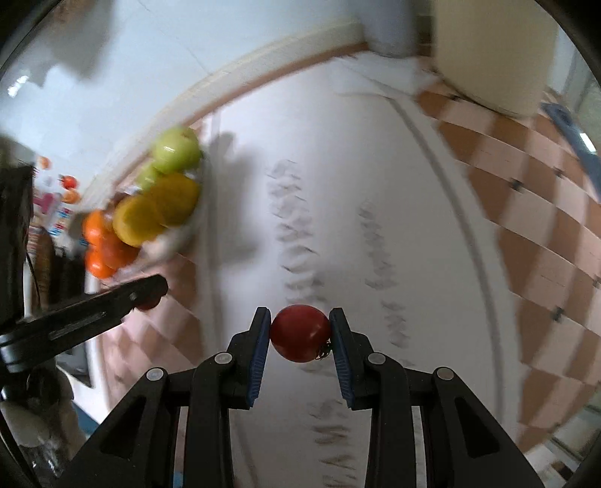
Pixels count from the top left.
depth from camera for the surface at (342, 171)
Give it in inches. 7.7 inches
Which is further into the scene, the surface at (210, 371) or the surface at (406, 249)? the surface at (406, 249)
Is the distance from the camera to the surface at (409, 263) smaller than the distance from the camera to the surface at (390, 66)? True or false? true
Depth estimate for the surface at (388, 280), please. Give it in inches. 6.3 inches
